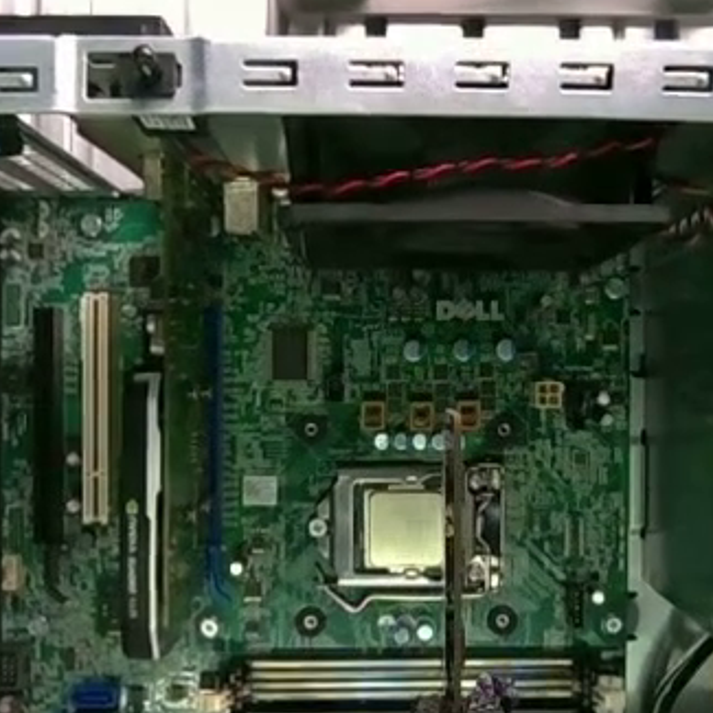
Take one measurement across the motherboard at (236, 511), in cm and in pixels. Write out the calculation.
Actual span: about 24.2 cm
Edges: (3, 511), (626, 511)
Span in the image = 626 - 3 = 623 px
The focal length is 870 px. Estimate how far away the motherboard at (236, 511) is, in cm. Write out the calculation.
Depth = focal length * actual span / span in the image = 870 * 24.2 / 623 = 33.8 cm
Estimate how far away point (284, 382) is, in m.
0.34
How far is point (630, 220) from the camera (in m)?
0.20
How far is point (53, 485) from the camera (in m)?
0.33
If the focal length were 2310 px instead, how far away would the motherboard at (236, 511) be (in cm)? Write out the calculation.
Depth = focal length * actual span / span in the image = 2310 * 24.2 / 623 = 89.7 cm
